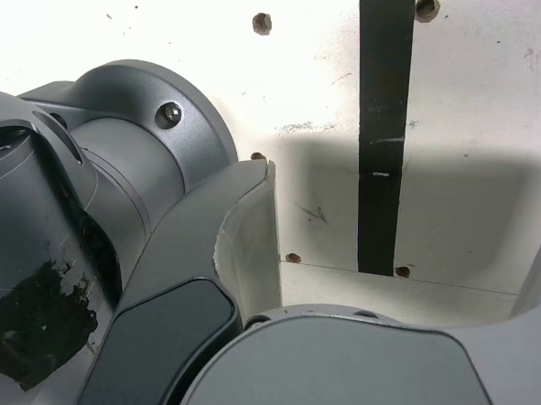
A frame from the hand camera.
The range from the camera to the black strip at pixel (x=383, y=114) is 16 centimeters.
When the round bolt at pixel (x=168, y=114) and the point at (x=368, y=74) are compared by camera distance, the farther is the round bolt at pixel (x=168, y=114).
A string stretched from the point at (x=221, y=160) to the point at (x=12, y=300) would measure 11 centimeters.
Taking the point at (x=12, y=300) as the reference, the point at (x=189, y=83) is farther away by 7 centimeters.
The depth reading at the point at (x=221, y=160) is 18 centimeters.
